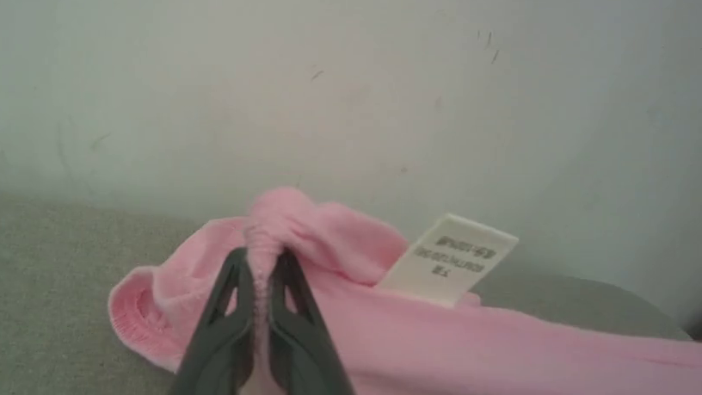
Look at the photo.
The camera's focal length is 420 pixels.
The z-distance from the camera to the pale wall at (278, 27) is 15.3 inches.
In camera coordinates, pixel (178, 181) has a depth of 18.0 inches.
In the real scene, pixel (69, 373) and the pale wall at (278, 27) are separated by 12.7 inches, point to point.
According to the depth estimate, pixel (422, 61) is 17.8 inches from the camera.
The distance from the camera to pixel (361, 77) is 17.5 inches.
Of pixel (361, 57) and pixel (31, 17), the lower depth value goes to pixel (31, 17).
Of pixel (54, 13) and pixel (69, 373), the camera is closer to pixel (69, 373).
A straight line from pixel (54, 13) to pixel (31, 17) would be 0.8 inches long.
